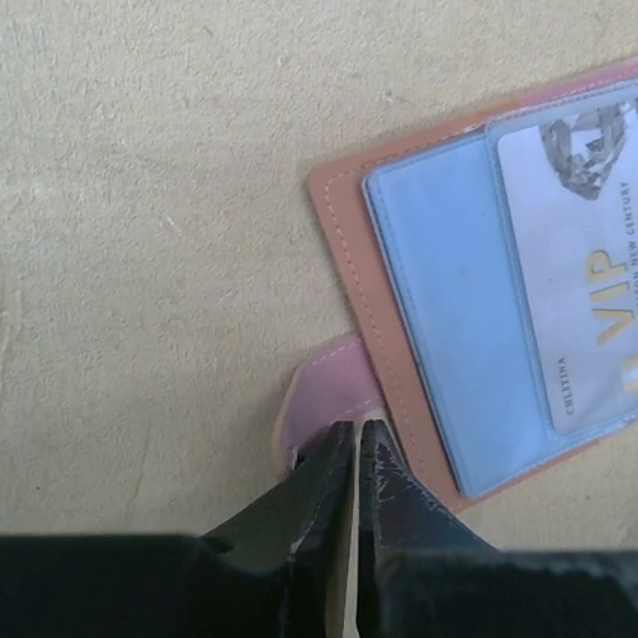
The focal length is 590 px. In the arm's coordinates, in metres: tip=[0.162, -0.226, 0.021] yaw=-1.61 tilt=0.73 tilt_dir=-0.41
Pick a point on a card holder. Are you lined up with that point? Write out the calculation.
Card holder: pixel (445, 236)
Going straight down, the gripper lands at: (349, 423)
Gap right in the image ≈ 0.024 m
Gap up in the image ≈ 0.049 m
Image right, in the arm's axes = (cos(yaw), sin(yaw)) = (cos(-1.61), sin(-1.61)) = (-0.039, -0.999)
Image up, in the arm's axes = (-sin(yaw), cos(yaw)) = (0.999, -0.039)
Move = gap right · image right + gap up · image up = 0.024 · (-0.039, -0.999) + 0.049 · (0.999, -0.039) = (0.048, -0.026) m
Goal = tip + move = (0.162, -0.226) + (0.048, -0.026) = (0.210, -0.252) m
Length of the move = √(0.048² + (-0.026)²) = 0.055 m
Lined up (within 0.02 m)? 0.055 ≥ 0.02, so no
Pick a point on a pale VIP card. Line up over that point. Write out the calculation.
Pale VIP card: pixel (602, 180)
Going straight down, the gripper lands at: (349, 423)
Gap right in the image ≈ 0.066 m
Gap up in the image ≈ 0.064 m
Image right, in the arm's axes = (cos(yaw), sin(yaw)) = (cos(-1.61), sin(-1.61)) = (-0.039, -0.999)
Image up, in the arm's axes = (-sin(yaw), cos(yaw)) = (0.999, -0.039)
Move = gap right · image right + gap up · image up = 0.066 · (-0.039, -0.999) + 0.064 · (0.999, -0.039) = (0.061, -0.068) m
Goal = tip + move = (0.162, -0.226) + (0.061, -0.068) = (0.223, -0.294) m
Length of the move = √(0.061² + (-0.068)²) = 0.091 m
Already lined up (within 0.02 m)? 0.091 ≥ 0.02, so no
